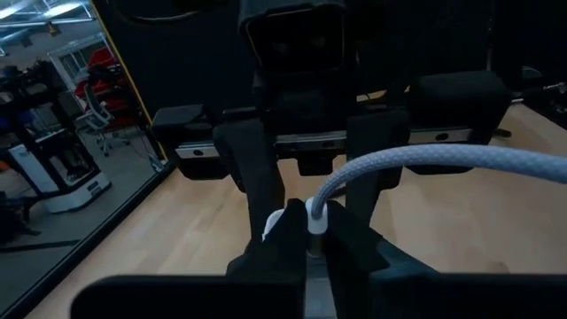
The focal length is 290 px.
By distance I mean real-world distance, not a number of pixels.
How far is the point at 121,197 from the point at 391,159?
10.092 ft

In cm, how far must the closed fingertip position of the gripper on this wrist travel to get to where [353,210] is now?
2.7

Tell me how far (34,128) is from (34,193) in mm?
709

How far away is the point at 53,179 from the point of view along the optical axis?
260.7cm

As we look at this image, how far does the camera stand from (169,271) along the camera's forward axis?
1.227 feet

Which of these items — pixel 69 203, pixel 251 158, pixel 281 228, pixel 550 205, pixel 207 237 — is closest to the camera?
pixel 281 228

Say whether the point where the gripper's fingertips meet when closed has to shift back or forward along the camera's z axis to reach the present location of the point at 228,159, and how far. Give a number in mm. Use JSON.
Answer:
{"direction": "forward", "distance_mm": 46}

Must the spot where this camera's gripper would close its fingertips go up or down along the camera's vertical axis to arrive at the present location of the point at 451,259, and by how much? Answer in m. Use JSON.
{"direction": "down", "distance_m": 0.076}

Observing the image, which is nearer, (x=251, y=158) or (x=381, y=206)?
(x=251, y=158)

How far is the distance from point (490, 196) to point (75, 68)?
450.2 cm

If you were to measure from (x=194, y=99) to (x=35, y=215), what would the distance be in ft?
9.01

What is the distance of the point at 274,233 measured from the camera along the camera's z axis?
76 mm

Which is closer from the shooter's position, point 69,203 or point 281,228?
point 281,228

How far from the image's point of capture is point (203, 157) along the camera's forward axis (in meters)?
0.19

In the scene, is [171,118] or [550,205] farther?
[550,205]

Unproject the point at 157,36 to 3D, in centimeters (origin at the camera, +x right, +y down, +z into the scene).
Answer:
(-52.6, -51.4, 116.9)

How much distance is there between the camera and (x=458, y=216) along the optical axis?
0.32 meters

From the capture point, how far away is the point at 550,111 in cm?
47.6

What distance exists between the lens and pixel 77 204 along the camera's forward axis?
271.9 cm

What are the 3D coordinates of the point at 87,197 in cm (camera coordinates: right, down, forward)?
(-195.4, 34.5, 280.5)

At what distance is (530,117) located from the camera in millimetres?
468

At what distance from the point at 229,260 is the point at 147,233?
0.19 meters

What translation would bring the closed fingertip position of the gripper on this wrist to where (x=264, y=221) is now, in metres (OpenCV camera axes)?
(-0.020, 0.008, 0.021)

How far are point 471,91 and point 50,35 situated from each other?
4.64 m

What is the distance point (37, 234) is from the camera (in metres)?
2.49

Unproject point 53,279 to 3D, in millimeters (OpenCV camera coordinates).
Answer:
(-338, 171, 414)

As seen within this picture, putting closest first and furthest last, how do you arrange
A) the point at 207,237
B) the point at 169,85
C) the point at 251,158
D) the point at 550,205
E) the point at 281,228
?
the point at 281,228
the point at 251,158
the point at 550,205
the point at 207,237
the point at 169,85
